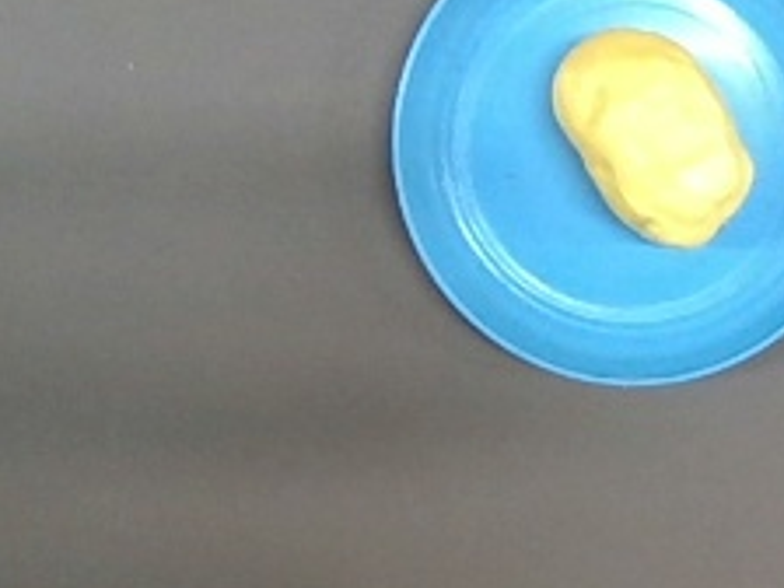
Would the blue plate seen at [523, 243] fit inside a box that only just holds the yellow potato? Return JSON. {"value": "no"}
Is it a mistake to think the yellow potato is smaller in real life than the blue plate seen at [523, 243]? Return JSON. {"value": "no"}
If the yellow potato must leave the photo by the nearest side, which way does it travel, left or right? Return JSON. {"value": "right"}
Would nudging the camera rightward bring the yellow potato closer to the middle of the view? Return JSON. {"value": "yes"}
